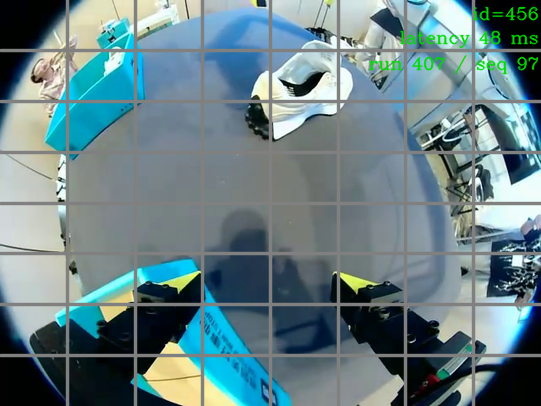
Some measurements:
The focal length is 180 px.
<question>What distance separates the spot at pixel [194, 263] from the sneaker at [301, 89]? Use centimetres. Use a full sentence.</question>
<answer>The actual distance between the spot at pixel [194, 263] and the sneaker at [301, 89] is close to 37.9 centimeters.</answer>
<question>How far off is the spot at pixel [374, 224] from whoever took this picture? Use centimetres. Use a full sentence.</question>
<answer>The camera sees the spot at pixel [374, 224] at a depth of 30.3 centimeters.</answer>
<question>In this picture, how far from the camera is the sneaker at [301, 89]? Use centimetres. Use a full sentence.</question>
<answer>The distance from the camera to the sneaker at [301, 89] is 30.1 centimeters.</answer>
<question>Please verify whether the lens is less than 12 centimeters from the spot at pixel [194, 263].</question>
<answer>No.</answer>
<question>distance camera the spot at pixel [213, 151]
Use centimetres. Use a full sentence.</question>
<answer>From where the picture was taken, the spot at pixel [213, 151] is about 30.1 centimeters away.</answer>
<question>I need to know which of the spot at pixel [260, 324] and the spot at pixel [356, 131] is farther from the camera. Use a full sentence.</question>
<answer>Between the spot at pixel [260, 324] and the spot at pixel [356, 131], the more distant from the lens is the spot at pixel [356, 131].</answer>
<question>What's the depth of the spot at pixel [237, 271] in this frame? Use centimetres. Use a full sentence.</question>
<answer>The z-distance from the camera to the spot at pixel [237, 271] is 26.6 centimeters.</answer>
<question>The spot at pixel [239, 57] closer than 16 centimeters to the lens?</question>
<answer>No.</answer>
